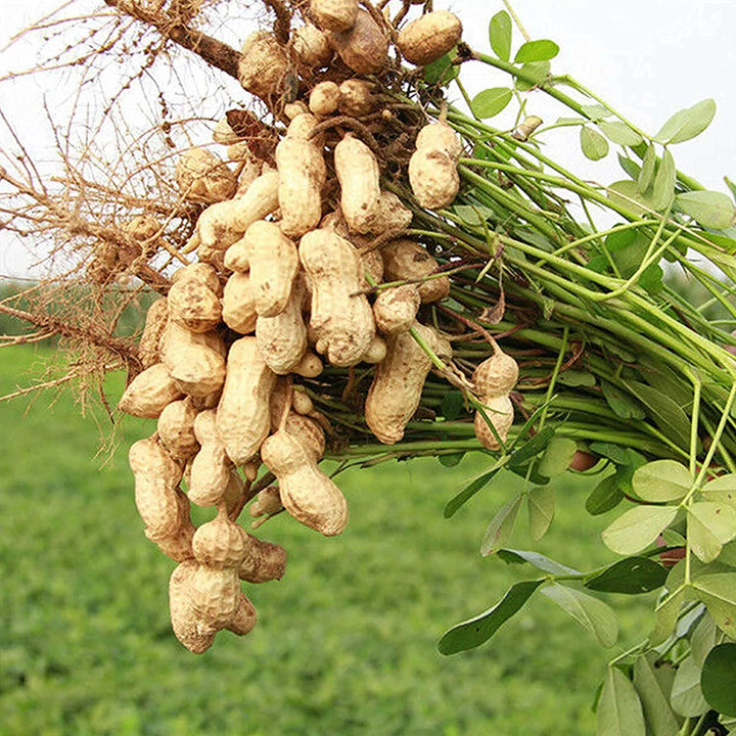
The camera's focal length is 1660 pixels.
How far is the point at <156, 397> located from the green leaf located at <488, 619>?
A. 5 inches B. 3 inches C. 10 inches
A
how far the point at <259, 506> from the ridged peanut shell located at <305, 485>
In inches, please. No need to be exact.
2 inches
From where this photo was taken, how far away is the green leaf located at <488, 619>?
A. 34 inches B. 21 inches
B
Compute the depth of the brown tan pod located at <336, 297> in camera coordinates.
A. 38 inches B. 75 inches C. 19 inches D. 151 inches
C
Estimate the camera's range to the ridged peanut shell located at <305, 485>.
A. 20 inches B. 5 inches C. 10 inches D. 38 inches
A
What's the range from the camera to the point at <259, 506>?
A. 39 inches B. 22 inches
B
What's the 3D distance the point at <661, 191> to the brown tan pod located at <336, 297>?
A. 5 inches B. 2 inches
A
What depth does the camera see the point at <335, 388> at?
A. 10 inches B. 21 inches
B
